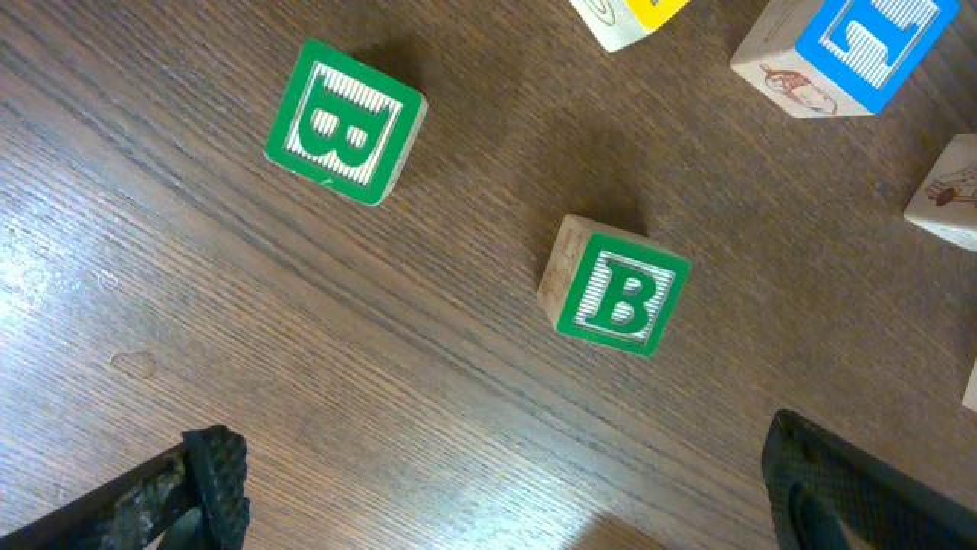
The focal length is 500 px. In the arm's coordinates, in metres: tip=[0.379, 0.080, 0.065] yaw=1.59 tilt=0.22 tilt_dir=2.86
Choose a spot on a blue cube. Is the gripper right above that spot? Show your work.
Blue cube: pixel (863, 48)
Spot straight below the gripper: (473, 323)
Error right in the image ≈ 0.096 m
Error up in the image ≈ 0.082 m
Image right, in the arm's axes = (cos(yaw), sin(yaw)) = (cos(1.59), sin(1.59)) = (-0.019, 1.000)
Image up, in the arm's axes = (-sin(yaw), cos(yaw)) = (-1.000, -0.019)
Move = error right × image right + error up × image up = 0.096 × (-0.019, 1.000) + 0.082 × (-1.000, -0.019) = (-0.084, 0.094) m
Target = tip + move = (0.379, 0.080) + (-0.084, 0.094) = (0.295, 0.174) m
Length of the move = √((-0.084)² + 0.094²) = 0.126 m
Lined up (within 0.02 m)? 0.126 ≥ 0.02, so no
